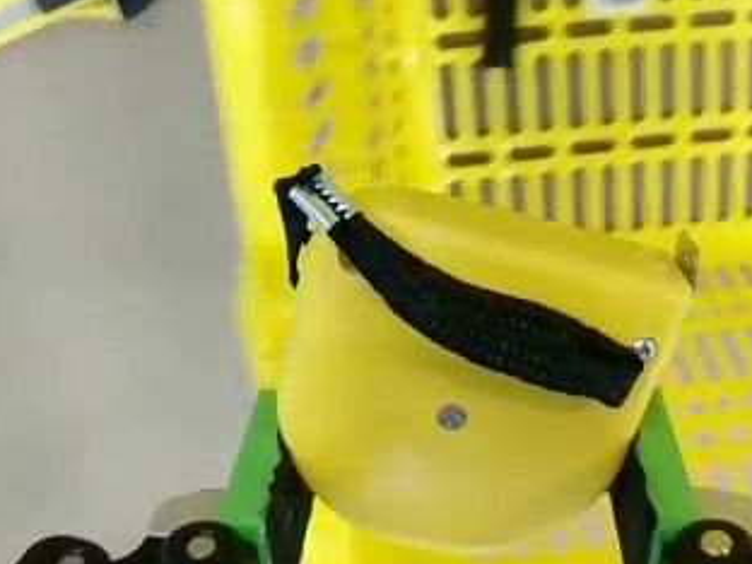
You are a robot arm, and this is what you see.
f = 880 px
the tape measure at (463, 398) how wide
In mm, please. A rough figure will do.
52mm
